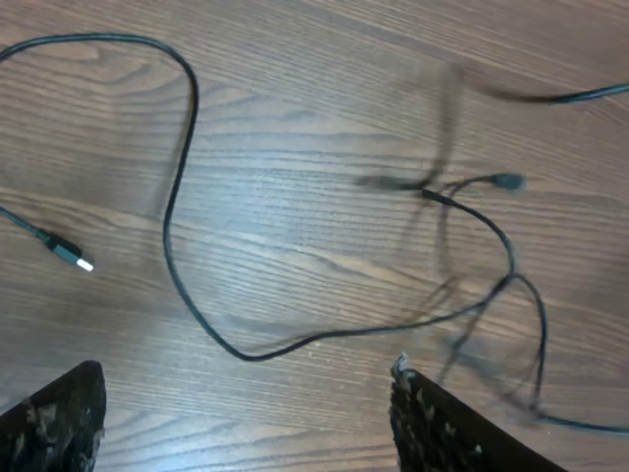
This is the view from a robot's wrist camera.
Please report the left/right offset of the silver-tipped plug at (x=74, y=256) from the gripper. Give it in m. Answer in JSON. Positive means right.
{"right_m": -0.137}
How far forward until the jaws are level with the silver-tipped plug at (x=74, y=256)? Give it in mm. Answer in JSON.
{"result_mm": 211}
